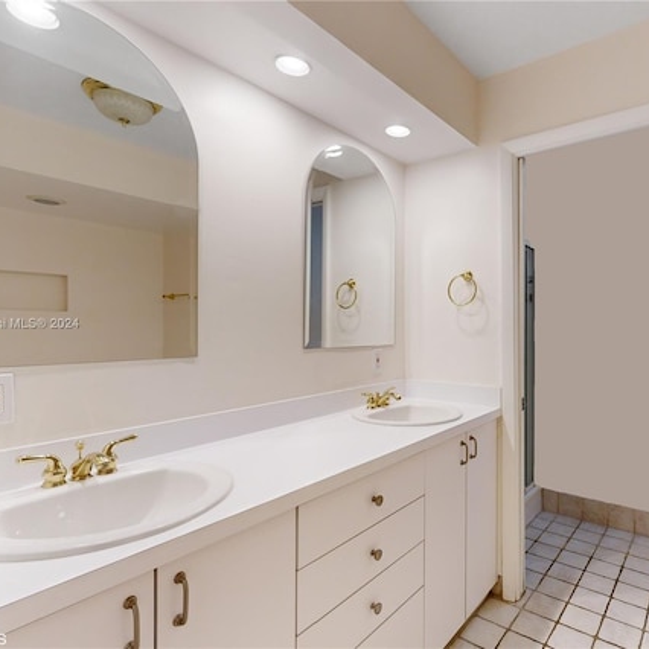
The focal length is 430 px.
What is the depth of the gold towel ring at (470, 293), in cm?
211.3
